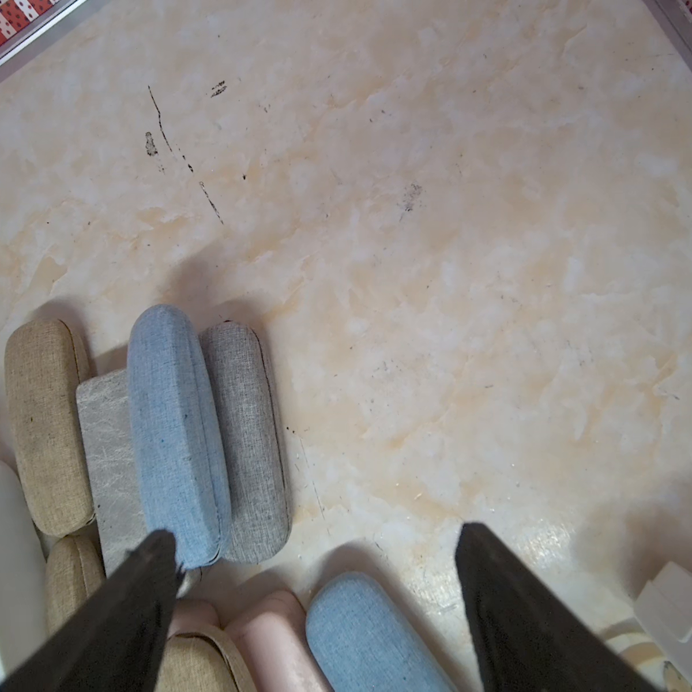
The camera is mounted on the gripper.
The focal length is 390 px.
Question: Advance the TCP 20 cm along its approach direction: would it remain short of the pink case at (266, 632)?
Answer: no

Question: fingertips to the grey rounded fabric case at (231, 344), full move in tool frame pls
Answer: left by 6.2 cm, down by 4.2 cm, forward by 19.1 cm

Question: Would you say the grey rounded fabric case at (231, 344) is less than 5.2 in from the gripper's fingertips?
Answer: no

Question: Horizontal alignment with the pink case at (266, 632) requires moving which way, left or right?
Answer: left

